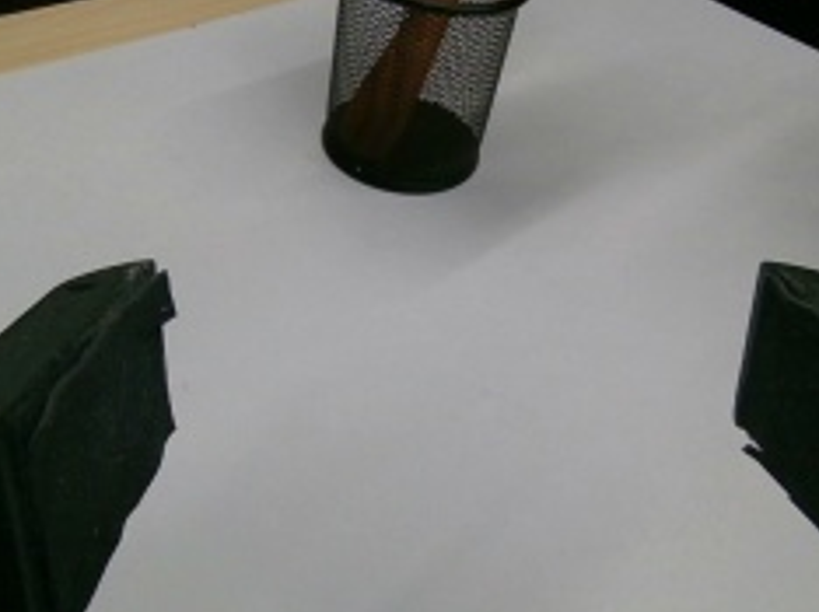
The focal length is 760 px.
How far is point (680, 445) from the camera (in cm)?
29.1
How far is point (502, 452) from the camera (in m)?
0.28
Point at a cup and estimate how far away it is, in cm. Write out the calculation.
Pixel: (418, 47)
Endpoints: (339, 38), (496, 87)
Size in pixels = √((496 − 339)² + (87 − 38)²) = 164 px
True size ≈ 7.5 cm
Depth = focal length × true size ÷ size in pixels = 760 × 7.5 ÷ 164 = 34.8 cm
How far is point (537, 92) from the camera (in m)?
0.47
